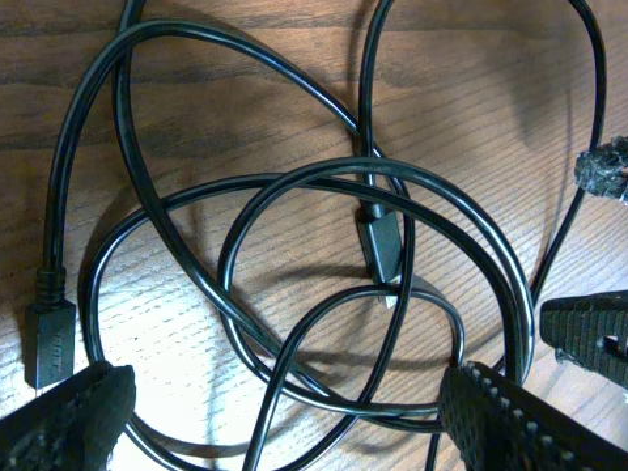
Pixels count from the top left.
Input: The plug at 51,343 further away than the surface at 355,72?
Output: Nope.
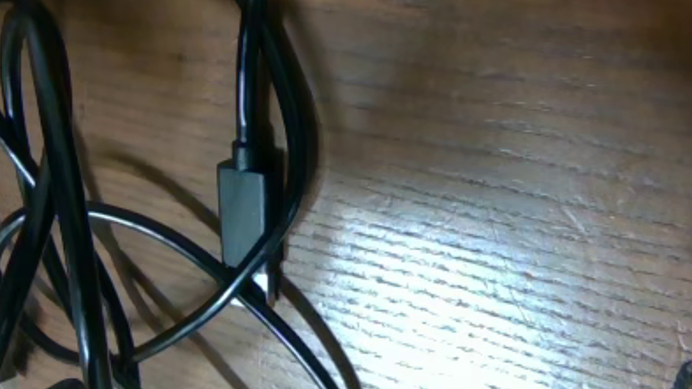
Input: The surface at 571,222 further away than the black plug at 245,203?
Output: Nope.
